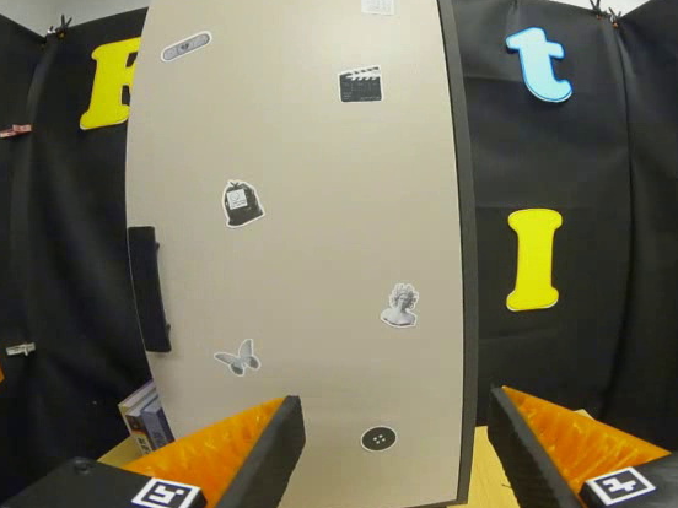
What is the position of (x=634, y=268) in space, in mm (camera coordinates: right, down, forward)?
(897, 73, 958)

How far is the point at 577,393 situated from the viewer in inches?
41.35

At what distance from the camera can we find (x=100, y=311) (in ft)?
2.682

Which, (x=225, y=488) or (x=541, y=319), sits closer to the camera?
(x=225, y=488)

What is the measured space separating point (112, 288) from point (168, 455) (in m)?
0.876

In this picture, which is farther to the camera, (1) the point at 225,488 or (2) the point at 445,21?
(2) the point at 445,21

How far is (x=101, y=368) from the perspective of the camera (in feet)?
2.712

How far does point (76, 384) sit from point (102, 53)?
959 millimetres

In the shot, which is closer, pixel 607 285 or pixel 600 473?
pixel 600 473

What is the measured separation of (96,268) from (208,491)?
91.2 centimetres

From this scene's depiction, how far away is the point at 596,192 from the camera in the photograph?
3.126 feet

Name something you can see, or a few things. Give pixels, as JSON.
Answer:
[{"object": "broad pale cabinet door", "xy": [307, 236]}, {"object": "dark vertical handle", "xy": [149, 287]}]

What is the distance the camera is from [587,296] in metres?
1.002

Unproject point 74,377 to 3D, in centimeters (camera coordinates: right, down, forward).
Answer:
(-68.3, 37.1, 79.3)

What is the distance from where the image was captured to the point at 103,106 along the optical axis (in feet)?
2.573

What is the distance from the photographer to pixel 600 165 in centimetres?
94.2

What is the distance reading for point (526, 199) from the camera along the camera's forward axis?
0.972 metres

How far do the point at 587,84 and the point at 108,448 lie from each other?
1.825 m
